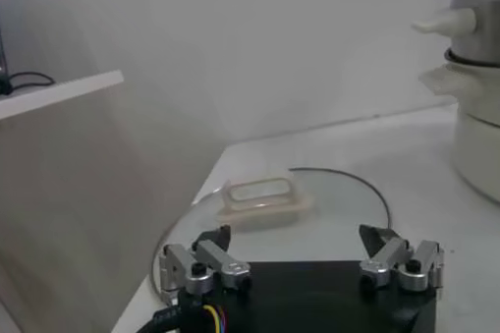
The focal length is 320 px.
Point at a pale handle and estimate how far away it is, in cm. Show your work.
Location: (454, 22)
Endpoints: (412, 23), (475, 23)
Size in the image = 475 - 412 = 63 px
Real size ≈ 6.3 cm
Distance = focal length × real size / size in the image = 320 × 6.3 / 63 = 32.0 cm
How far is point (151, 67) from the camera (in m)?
0.662
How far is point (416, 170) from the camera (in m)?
0.441
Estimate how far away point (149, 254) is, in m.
0.853
